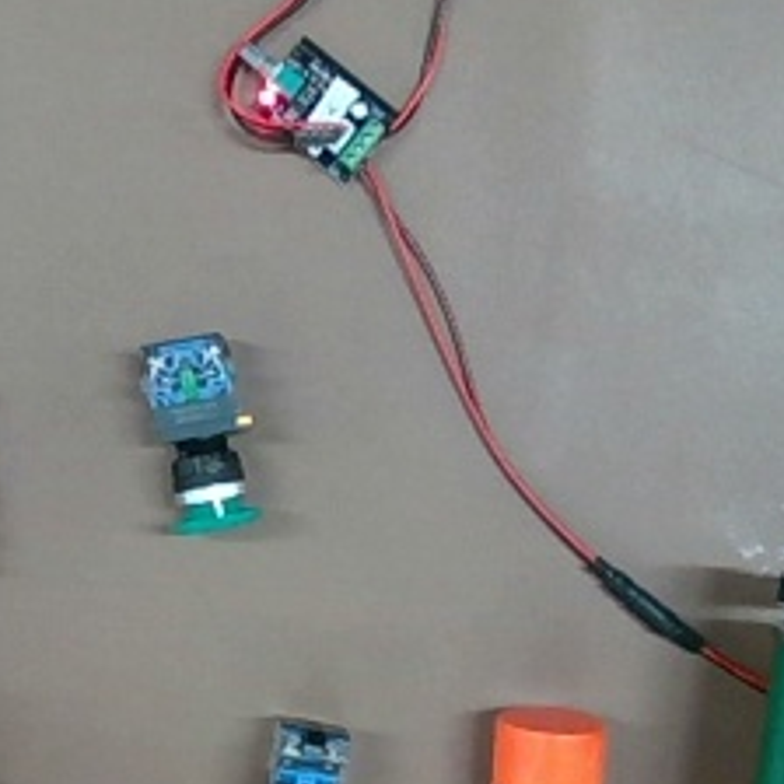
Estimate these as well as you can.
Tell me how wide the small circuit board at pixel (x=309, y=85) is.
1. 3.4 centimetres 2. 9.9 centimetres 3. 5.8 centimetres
1
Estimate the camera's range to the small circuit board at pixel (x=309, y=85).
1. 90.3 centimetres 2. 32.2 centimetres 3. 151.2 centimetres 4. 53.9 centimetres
4
